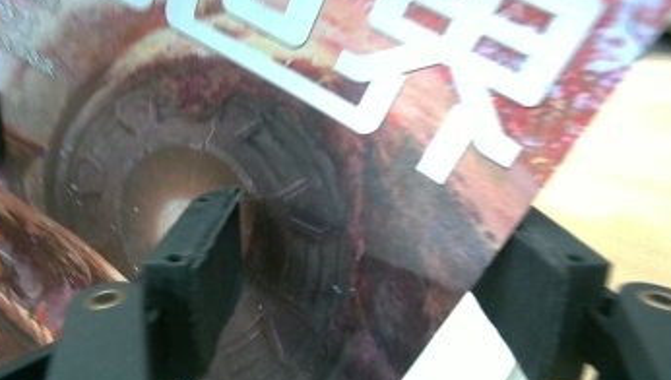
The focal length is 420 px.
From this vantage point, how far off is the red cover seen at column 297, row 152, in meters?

Roughly 0.085 meters from the viewpoint.

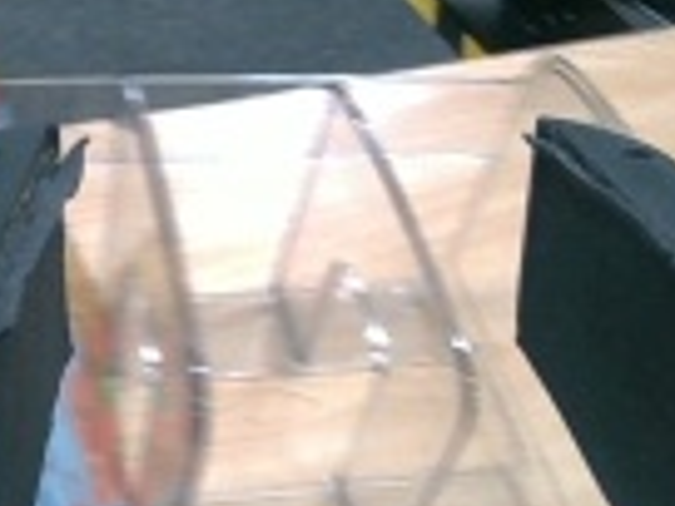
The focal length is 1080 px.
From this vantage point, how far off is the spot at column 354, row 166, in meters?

Roughly 0.387 meters from the viewpoint.

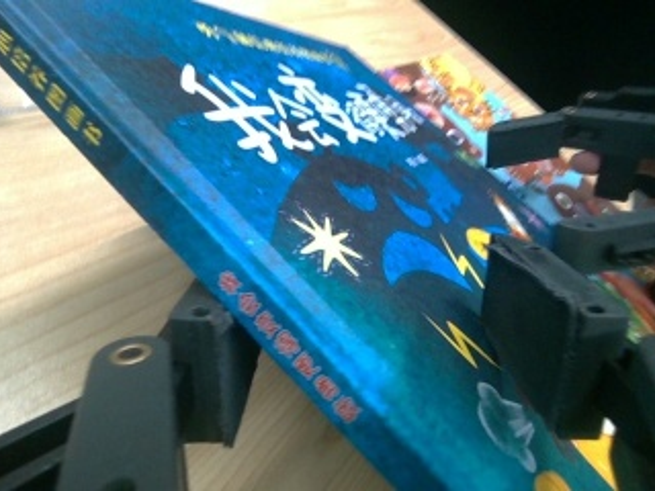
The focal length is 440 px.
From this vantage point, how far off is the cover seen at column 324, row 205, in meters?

Roughly 0.097 meters from the viewpoint.

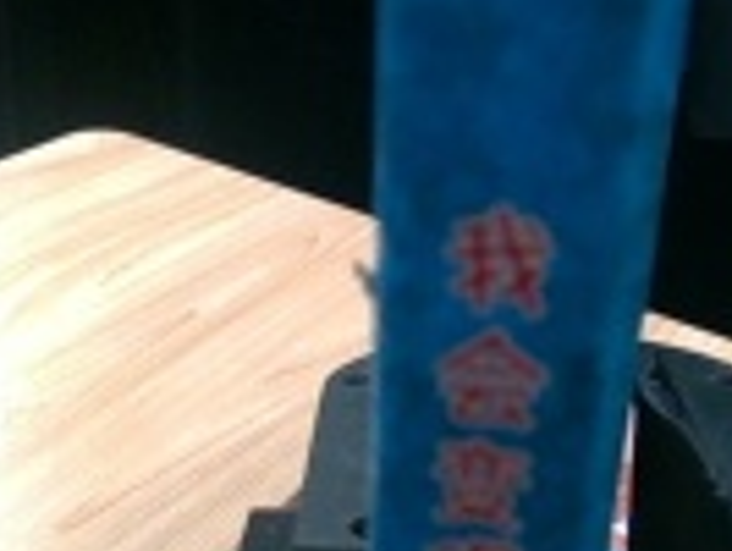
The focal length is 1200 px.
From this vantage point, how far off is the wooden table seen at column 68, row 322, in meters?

Roughly 0.511 meters from the viewpoint.

